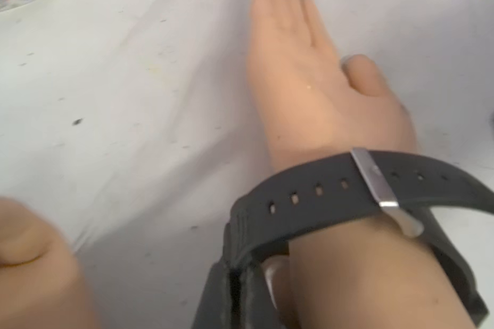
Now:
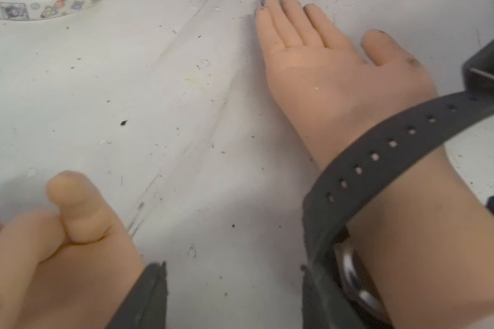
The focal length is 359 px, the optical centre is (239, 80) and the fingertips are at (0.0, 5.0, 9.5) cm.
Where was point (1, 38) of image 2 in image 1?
out of view
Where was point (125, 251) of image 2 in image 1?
[62, 271]
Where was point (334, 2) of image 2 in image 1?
out of view
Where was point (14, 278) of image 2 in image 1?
out of view
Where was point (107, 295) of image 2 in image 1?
[33, 324]
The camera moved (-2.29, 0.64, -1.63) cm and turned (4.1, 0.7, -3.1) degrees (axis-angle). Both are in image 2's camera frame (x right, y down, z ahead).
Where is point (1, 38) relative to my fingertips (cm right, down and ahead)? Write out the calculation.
Match in image 1: out of view, so can't triangulate
Depth ≈ 21.8 cm
Right of the camera ≈ -14.5 cm
Down from the camera ≈ -2.4 cm
From the fingertips = (right, down, depth) - fingertips = (-14.5, -2.4, 21.8) - (0.0, 5.0, 9.5) = (-14.5, -7.4, 12.3) cm
Between the fingers? no
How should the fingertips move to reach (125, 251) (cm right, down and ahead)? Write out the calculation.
Match in image 1: (62, 271)
Lens distortion: small
Without the rotation = (62, 271) rotated by (-4.1, -0.7, 3.1) degrees = (38, 296)
Disparity in x = 38 - 125 = -87 px
Pixels from centre = 38 - 239 = -201 px
Depth = (focal length · move right - pixels from centre · move ahead) / disparity = (359 · (-2.29) - (-201) · (-1.63)) / (-87) = (-822.11 - 327.63) / (-87) = -1149.74 / (-87) = 13.2 cm
Right of the camera ≈ -4.2 cm
Down from the camera ≈ 5.9 cm
From the fingertips = (right, down, depth) - fingertips = (-4.2, 5.9, 13.2) - (0.0, 5.0, 9.5) = (-4.2, 0.9, 3.7) cm
Between the fingers? no
